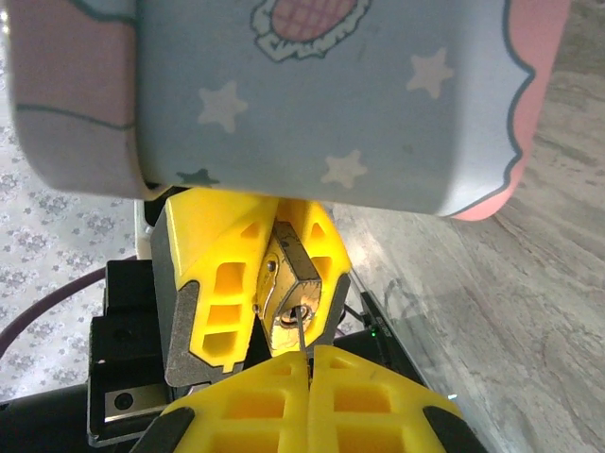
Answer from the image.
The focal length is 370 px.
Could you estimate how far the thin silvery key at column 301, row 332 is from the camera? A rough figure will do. Roughly 0.10 m from the viewpoint.
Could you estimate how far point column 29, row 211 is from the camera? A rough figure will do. Roughly 0.66 m from the viewpoint.
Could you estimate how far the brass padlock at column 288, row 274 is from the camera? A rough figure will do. Roughly 0.10 m from the viewpoint.
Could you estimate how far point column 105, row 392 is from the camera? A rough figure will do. Roughly 0.13 m from the viewpoint.
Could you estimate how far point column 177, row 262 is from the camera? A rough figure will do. Roughly 0.10 m from the viewpoint.
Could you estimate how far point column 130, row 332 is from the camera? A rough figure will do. Roughly 0.14 m from the viewpoint.
